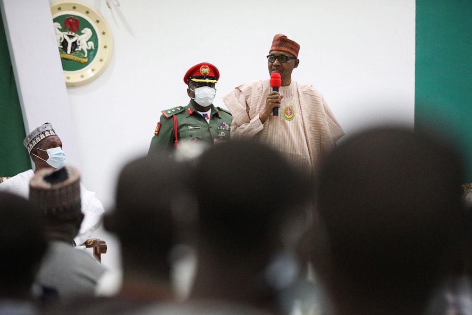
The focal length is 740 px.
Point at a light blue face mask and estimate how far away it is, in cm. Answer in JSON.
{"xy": [54, 157], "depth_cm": 426.3}
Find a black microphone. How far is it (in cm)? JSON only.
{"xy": [275, 88], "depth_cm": 390.3}
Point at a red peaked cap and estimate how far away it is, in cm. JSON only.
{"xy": [202, 73], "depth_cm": 469.8}
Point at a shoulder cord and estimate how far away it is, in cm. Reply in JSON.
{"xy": [175, 131], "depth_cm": 451.3}
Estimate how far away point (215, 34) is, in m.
5.682
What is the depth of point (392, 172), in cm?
209.8
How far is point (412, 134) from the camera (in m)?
2.122
